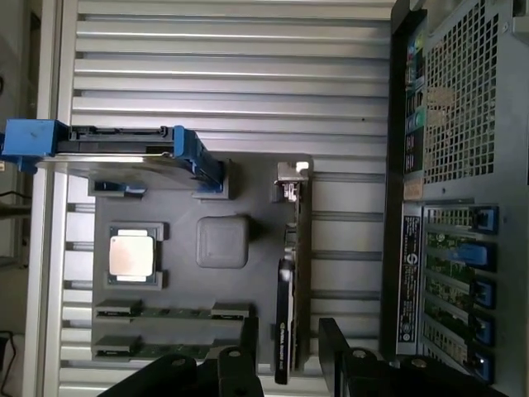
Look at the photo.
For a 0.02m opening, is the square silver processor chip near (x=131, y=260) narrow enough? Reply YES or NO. NO
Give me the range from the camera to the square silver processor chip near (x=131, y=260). 30.8cm
